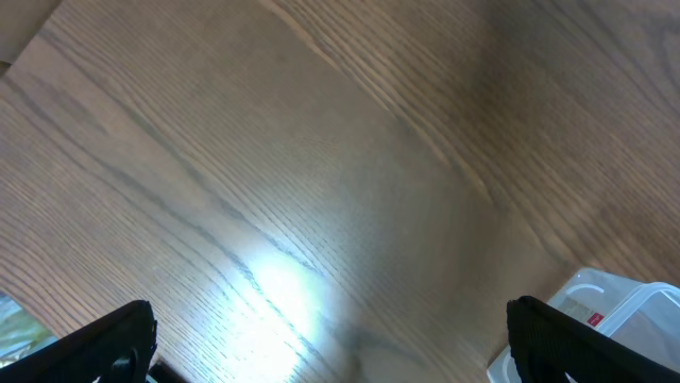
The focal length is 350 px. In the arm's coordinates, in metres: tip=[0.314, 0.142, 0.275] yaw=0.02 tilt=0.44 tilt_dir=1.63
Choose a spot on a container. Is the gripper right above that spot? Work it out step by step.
Container: pixel (629, 307)
Spot straight below the gripper: (346, 219)
Offset right in the image ≈ 0.231 m
Offset up in the image ≈ -0.060 m
Image right, in the arm's axes = (cos(yaw), sin(yaw)) = (cos(0.02), sin(0.02)) = (1.000, 0.020)
Image up, in the arm's axes = (-sin(yaw), cos(yaw)) = (-0.020, 1.000)
Move = offset right × image right + offset up × image up = 0.231 × (1.000, 0.020) + (-0.060) × (-0.020, 1.000) = (0.232, -0.055) m
Target = tip + move = (0.314, 0.142) + (0.232, -0.055) = (0.546, 0.087) m
Length of the move = √(0.232² + (-0.055)²) = 0.238 m
Lined up (within 0.02 m)? 0.238 ≥ 0.02, so no
